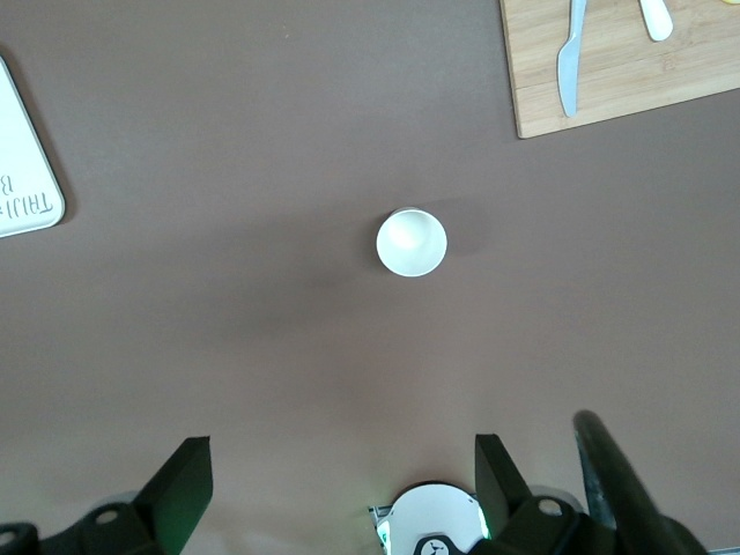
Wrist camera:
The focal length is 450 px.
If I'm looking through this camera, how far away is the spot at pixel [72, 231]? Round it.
Around 23 in.
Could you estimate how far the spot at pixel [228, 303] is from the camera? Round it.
Around 24 in.
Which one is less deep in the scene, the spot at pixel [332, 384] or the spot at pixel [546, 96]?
The spot at pixel [546, 96].
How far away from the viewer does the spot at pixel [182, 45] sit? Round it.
Around 20 in.
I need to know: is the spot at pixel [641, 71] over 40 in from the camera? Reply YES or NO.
NO.
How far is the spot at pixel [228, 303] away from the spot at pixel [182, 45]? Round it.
Around 13 in.
